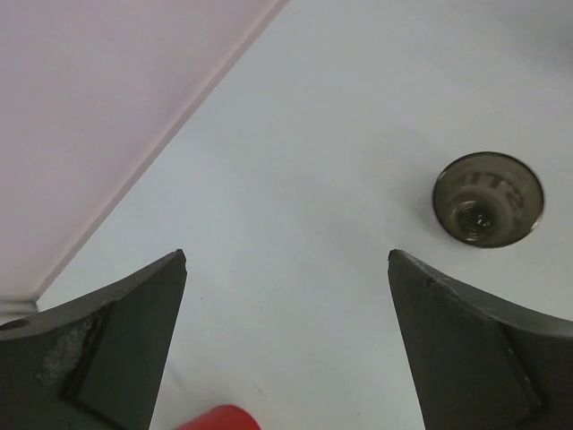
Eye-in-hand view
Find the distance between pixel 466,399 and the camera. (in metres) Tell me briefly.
About 0.085 m.

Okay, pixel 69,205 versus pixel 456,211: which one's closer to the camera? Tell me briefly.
That would be pixel 456,211.

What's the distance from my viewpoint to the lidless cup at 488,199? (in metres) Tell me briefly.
Looks like 0.383 m.

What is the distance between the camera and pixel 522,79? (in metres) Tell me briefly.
0.407 m.

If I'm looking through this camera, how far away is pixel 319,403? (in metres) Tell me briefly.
Depth: 0.408 m.

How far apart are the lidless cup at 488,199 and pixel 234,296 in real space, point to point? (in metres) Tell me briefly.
Close to 0.336 m.

